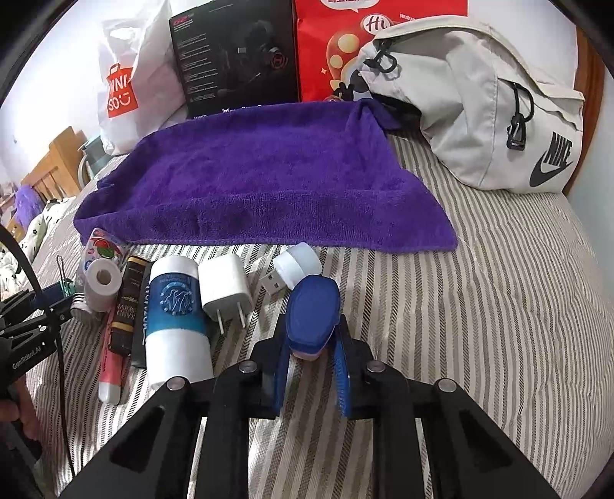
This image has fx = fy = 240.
Measured in 3D, the distance from the white plug charger seen at (226, 290) to the blue-and-white cylinder seen at (174, 307) is 1 inch.
The distance from the camera to the spot at (350, 422) is 4 inches.
Depth comparison of the black tube seen at (128, 303) and the blue oval case seen at (312, 311): the farther is the black tube.
From the look of it, the blue-and-white cylinder seen at (174, 307) is 4 inches from the camera.
Looking through the camera, the white cap seen at (299, 263) is about 5 inches away.
Looking at the grey Nike backpack seen at (479, 107) and the spot at (286, 147), what sits nearer the lens is the grey Nike backpack seen at (479, 107).
Along the optical axis, the purple towel seen at (268, 184) is offset behind the spot at (253, 341) by 3 inches.
